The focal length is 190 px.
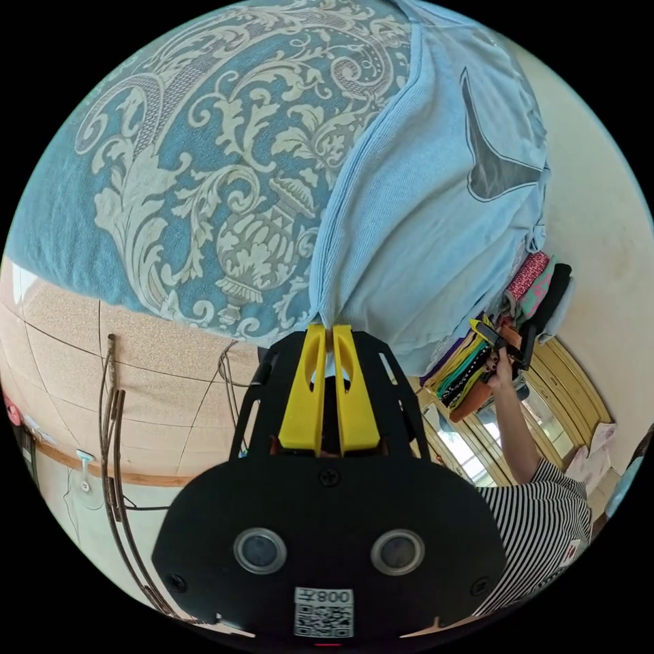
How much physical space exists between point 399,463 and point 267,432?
4.7cm

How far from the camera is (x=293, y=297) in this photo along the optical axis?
0.163 m

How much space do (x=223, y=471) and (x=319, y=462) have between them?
3.1cm

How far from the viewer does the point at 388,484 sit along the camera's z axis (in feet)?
0.145

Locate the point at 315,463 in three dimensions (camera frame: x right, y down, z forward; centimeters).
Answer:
(-0.5, 3.9, 5.0)

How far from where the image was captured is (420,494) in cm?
4.1

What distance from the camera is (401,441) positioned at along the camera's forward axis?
0.061 m

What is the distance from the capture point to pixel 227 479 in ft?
0.141

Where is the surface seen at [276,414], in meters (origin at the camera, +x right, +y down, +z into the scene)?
(-0.021, 0.032, 0.070)

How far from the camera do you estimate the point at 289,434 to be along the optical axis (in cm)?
6.3

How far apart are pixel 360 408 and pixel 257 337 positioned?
125mm

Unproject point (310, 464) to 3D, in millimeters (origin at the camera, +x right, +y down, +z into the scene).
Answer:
(-6, 40, 50)

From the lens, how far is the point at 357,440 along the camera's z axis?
6.3 centimetres

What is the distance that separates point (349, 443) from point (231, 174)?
0.503 ft

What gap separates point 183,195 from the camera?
0.074 metres

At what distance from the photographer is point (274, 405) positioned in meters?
0.073

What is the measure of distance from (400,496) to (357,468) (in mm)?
16
